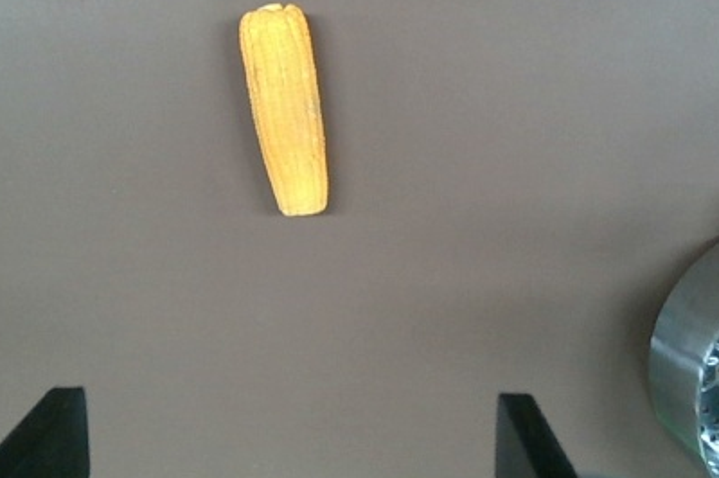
The span of the corn @ (274, 31) along its longest direction is 15.1 centimetres.
